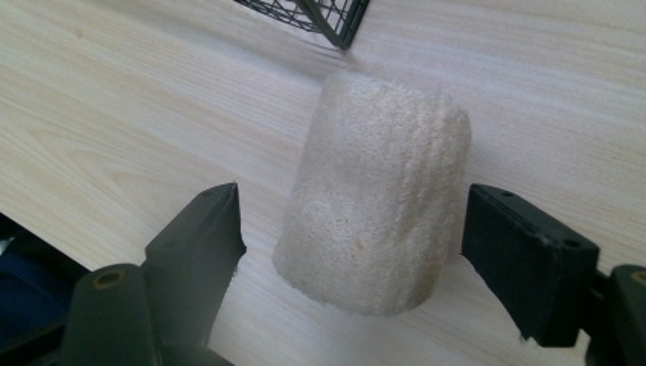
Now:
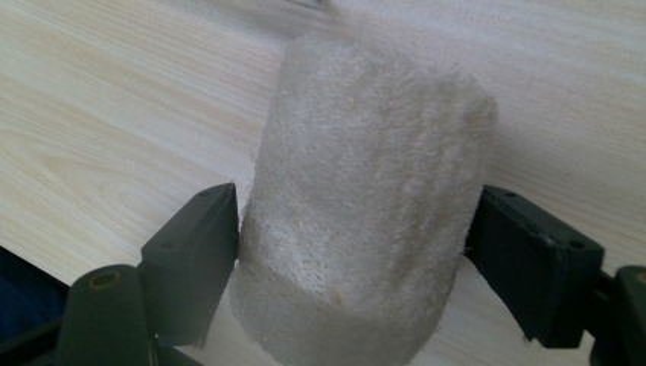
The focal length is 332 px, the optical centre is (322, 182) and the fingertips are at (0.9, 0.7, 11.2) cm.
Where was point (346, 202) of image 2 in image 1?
[367, 175]
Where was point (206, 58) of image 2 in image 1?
[255, 95]
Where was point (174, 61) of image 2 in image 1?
[229, 97]
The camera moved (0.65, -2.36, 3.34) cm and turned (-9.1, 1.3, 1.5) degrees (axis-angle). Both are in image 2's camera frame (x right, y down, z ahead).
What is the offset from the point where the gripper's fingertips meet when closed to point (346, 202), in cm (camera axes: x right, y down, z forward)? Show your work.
Match in image 1: (367, 175)
Lens distortion: small
Without the rotation = (367, 175) rotated by (9.1, -1.3, -1.5) degrees = (359, 121)
Parallax in y = 121 - 202 = -81 px
Pixels from centre = 121 - 182 = -61 px
Depth = (focal length · move down - pixels from centre · move ahead) / parallax = (332 · (-2.36) - (-61) · 3.34) / (-81) = (-783.52 - (-203.74)) / (-81) = -579.78 / (-81) = 7.2 cm
Right of the camera = (x - centre x) · depth / focal length = (346 - 322) · 7.2 / 332 = 0.5 cm
Down from the camera = (y - centre y) · depth / focal length = (202 - 182) · 7.2 / 332 = 0.4 cm
Offset = (right, down, depth) - fingertips = (0.5, 0.4, 7.2) - (0.9, 0.7, 11.2) = (-0.4, -0.3, -4.0) cm
Between the fingers? maybe
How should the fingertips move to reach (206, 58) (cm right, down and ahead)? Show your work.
Match in image 1: (255, 95)
Lens distortion: small
Without the rotation = (255, 95) rotated by (9.1, -1.3, -1.5) degrees = (240, 37)
Parallax in x = 240 - 206 = 34 px
Pixels from centre = 240 - 322 = -82 px
Depth = (focal length · move right - pixels from centre · move ahead) / parallax = (332 · 0.65 - (-82) · 3.34) / 34 = (215.8 - (-273.88)) / 34 = 489.68 / 34 = 14.4 cm
Right of the camera = (x - centre x) · depth / focal length = (206 - 322) · 14.4 / 332 = -5.0 cm
Down from the camera = (y - centre y) · depth / focal length = (58 - 182) · 14.4 / 332 = -5.4 cm
Offset = (right, down, depth) - fingertips = (-5.0, -5.4, 14.4) - (0.9, 0.7, 11.2) = (-5.9, -6.1, 3.2) cm
Between the fingers? no
